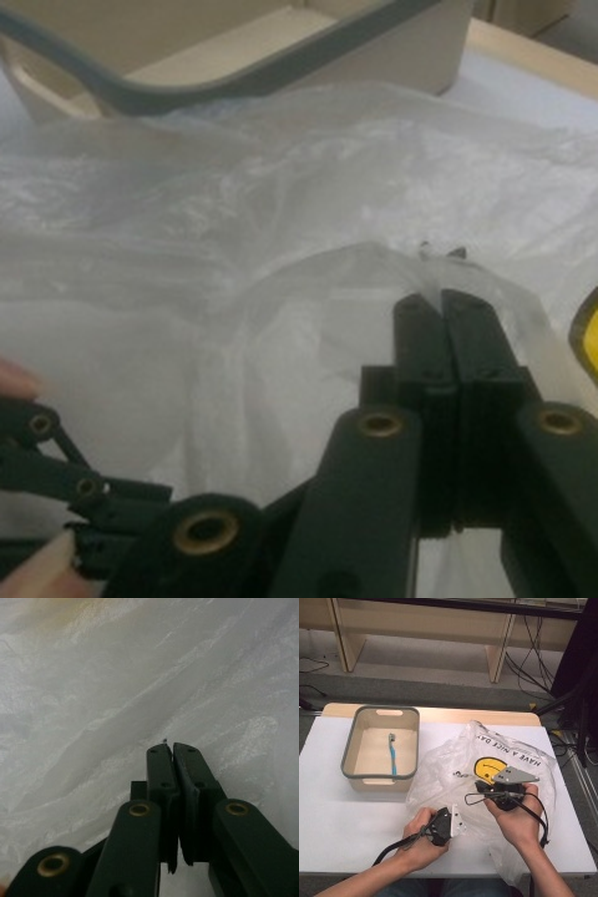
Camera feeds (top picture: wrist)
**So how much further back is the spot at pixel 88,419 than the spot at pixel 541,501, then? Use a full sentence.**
Compared with the spot at pixel 541,501, the spot at pixel 88,419 is farther from the lens by 17.3 centimetres.

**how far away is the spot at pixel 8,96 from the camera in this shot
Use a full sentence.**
Judging by eye, the spot at pixel 8,96 is 39.8 centimetres from the camera.

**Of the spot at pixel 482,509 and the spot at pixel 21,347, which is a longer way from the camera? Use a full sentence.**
Of the spot at pixel 482,509 and the spot at pixel 21,347, the one sitting further away is the spot at pixel 21,347.

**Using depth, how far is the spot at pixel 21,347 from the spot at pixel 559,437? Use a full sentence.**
Measured in 3D, the distance from the spot at pixel 21,347 to the spot at pixel 559,437 is 23.6 centimetres.

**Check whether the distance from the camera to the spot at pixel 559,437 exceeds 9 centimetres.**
nope

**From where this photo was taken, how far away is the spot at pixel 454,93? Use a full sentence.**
Along the camera's viewing axis, the spot at pixel 454,93 is 38.2 centimetres out.

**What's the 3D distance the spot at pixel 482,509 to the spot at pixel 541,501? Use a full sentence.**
The actual distance between the spot at pixel 482,509 and the spot at pixel 541,501 is close to 2.0 centimetres.

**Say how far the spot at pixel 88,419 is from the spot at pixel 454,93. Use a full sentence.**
The Euclidean distance from the spot at pixel 88,419 to the spot at pixel 454,93 measures 31.7 centimetres.

